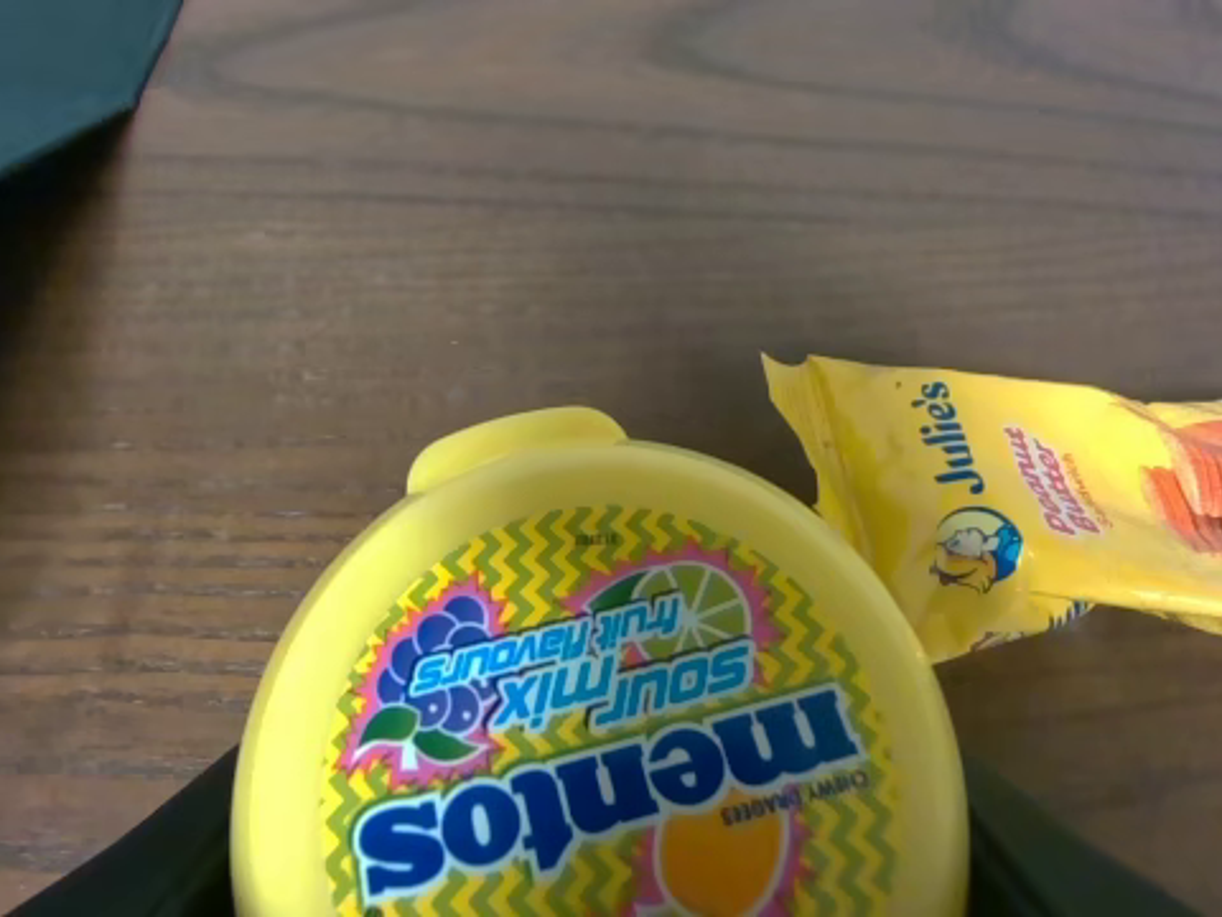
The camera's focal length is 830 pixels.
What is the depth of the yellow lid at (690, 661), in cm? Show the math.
True size: about 5.6 cm
Edges: (271, 660), (926, 662)
Size in pixels = sqrt((926 - 271)^2 + (662 - 660)^2) = 655 px
Depth = focal length * true size / size in pixels = 830 * 5.6 / 655 = 7.1 cm
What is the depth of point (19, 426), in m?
0.170
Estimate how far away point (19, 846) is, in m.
0.134
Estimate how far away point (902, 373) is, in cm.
14.9
